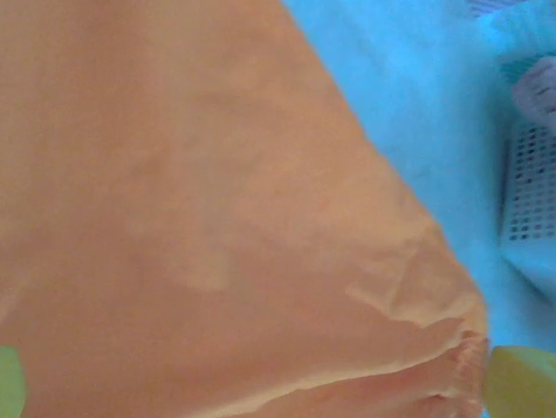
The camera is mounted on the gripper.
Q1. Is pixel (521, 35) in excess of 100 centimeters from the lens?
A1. no

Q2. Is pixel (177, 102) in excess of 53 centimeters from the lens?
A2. no

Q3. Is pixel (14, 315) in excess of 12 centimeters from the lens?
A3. yes

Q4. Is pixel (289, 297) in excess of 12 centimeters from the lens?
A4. yes

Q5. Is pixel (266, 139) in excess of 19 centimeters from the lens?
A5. yes

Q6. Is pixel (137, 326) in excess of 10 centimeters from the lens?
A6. yes

